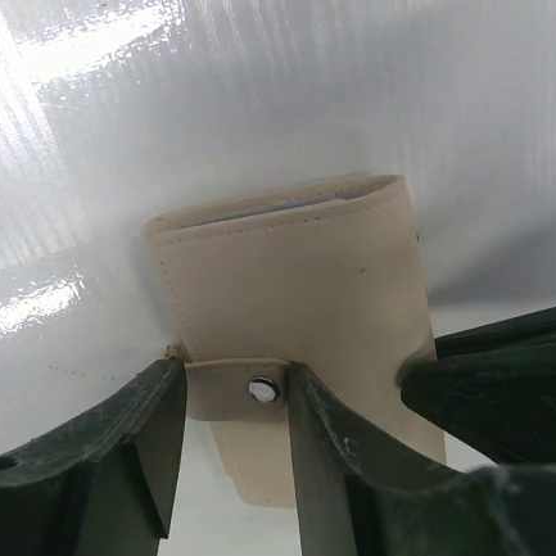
Is the robot's tool lined up with the flat tan-brown rectangular card holder located at (294, 283), allowing 2.2 cm of error?
Answer: no
The flat tan-brown rectangular card holder located at (294, 283) — how far ahead of the fingertips along the approach axis?
Answer: Roughly 0.9 cm ahead of the tips.
